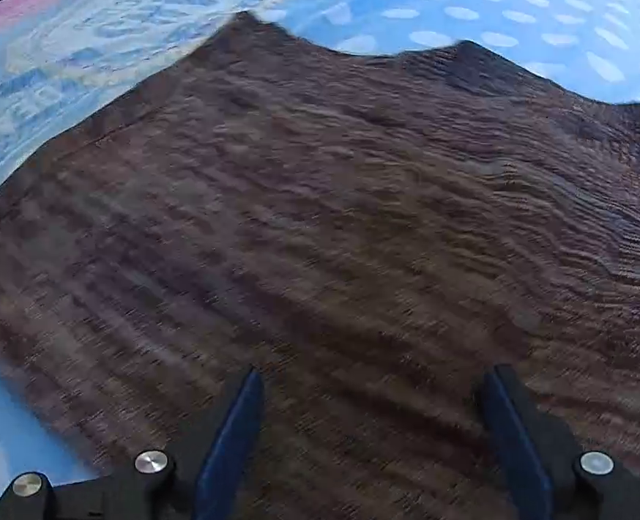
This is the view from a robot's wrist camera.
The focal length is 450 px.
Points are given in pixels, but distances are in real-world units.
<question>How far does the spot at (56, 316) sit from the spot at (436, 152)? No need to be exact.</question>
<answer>Approximately 7 inches.</answer>
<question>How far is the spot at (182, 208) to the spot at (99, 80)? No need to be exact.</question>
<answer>Somewhere around 7 inches.</answer>
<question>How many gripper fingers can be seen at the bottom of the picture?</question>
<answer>Two gripper fingers can be seen.</answer>
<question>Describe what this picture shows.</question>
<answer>A gripper with two dark fingers is held over a rumpled brown cloth lying on a light blue patterned surface.</answer>
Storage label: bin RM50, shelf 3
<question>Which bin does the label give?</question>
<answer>Bin RM50</answer>
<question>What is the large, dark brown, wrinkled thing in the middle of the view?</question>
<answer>A piece of fabric</answer>
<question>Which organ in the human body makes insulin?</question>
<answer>The pancreas</answer>
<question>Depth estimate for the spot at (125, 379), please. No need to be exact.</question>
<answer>Somewhere near 5 inches.</answer>
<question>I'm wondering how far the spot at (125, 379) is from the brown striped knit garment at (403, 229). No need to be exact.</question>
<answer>I get 4 inches.</answer>
